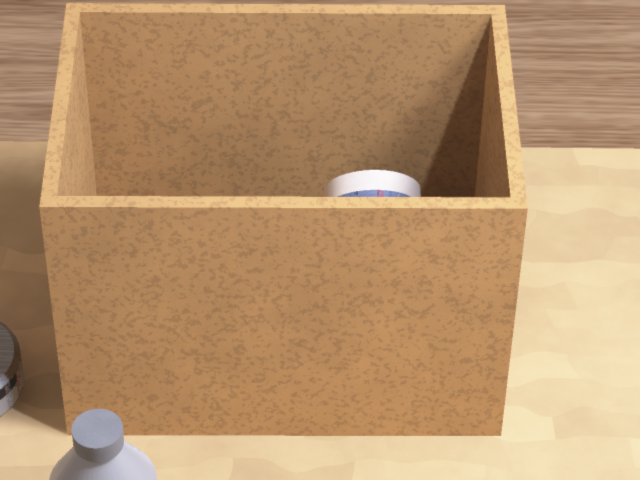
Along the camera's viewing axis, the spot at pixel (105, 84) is 5 feet out.
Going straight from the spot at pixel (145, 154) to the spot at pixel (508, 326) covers 1 foot.
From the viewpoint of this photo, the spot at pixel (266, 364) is 4 feet away.
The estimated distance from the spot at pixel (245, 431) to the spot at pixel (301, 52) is 1 foot.
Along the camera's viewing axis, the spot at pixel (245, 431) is 5 feet out.
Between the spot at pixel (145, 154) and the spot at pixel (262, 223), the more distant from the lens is the spot at pixel (145, 154).
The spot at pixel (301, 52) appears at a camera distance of 5 feet.
